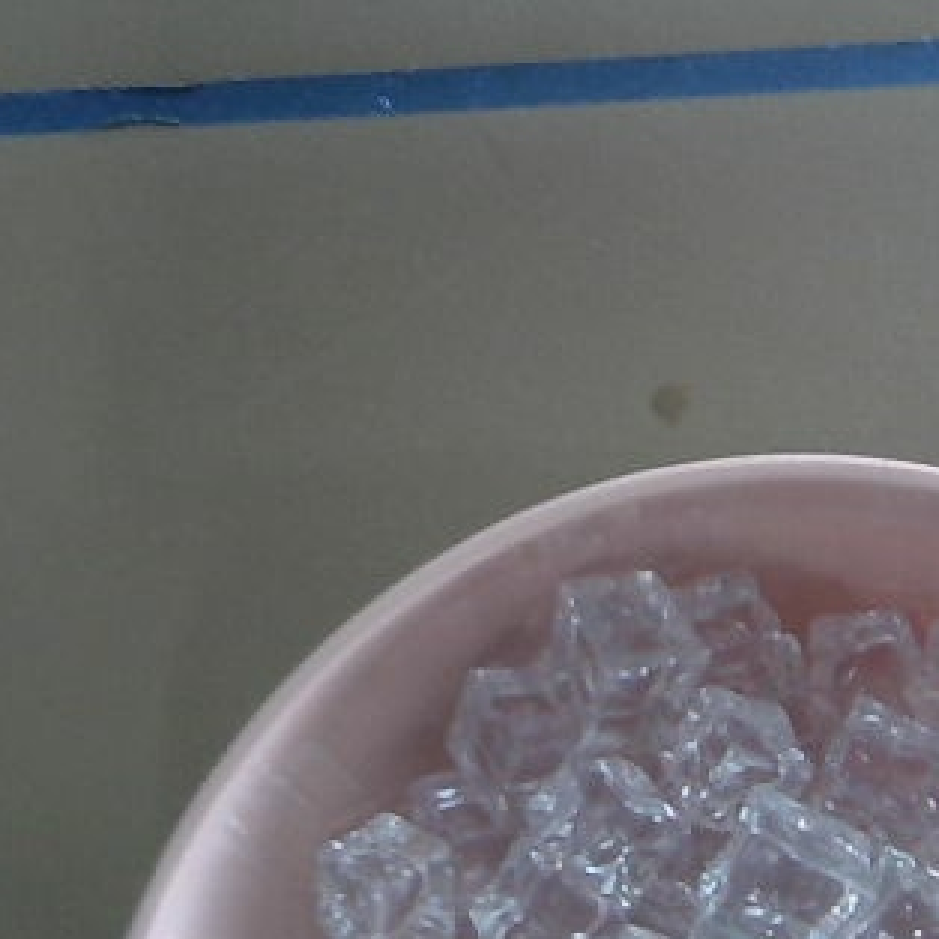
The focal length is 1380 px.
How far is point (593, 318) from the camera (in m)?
0.30
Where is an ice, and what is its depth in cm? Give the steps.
Position in the image: (390, 892)
Edge pixels: (318, 883), (453, 883)
Size in the image = 453 - 318 = 135 px
Real size ≈ 2.4 cm
Distance = focal length * real size / size in the image = 1380 * 2.4 / 135 = 24.5 cm
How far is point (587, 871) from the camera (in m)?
0.24
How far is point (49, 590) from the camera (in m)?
0.30
